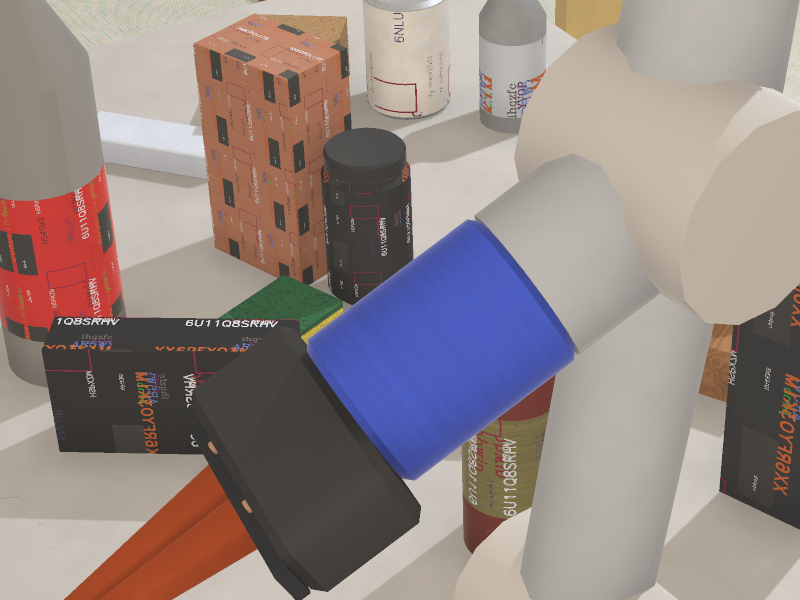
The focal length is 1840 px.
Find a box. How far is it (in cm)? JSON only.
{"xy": [270, 140], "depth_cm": 133.1}
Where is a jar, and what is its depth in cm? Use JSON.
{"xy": [365, 210], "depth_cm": 131.2}
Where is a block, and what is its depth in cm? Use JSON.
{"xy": [152, 144], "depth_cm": 153.5}
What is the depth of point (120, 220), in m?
1.481
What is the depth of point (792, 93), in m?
3.433
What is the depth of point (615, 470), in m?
0.797
